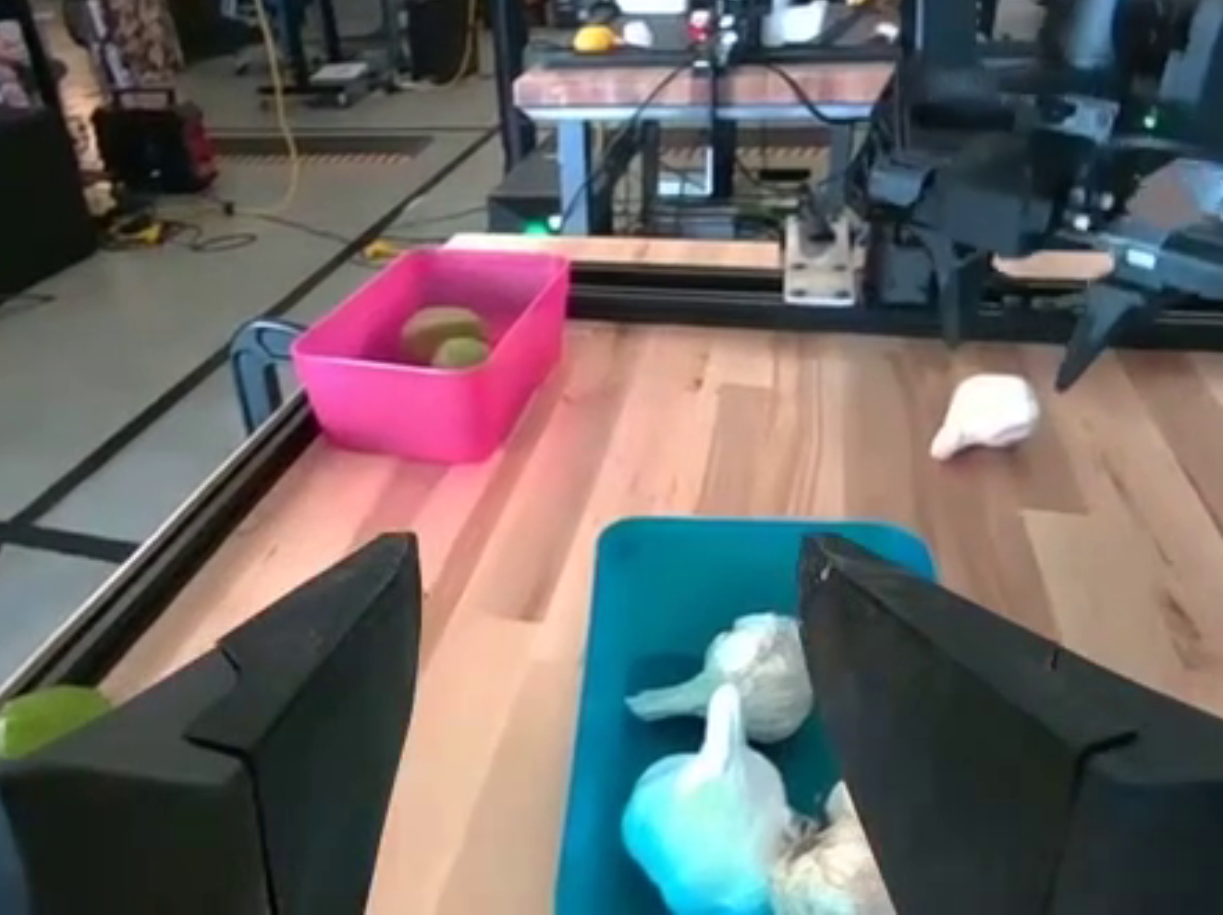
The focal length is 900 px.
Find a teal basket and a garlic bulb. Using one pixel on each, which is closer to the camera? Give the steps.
Teal basket: at (689, 572), depth ~ 37.2 cm
Garlic bulb: at (708, 816), depth ~ 27.2 cm
Comparison: 27.2 < 37.2
Answer: garlic bulb
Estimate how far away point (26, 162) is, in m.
3.407
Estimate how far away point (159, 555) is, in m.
0.449
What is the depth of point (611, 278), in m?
0.732
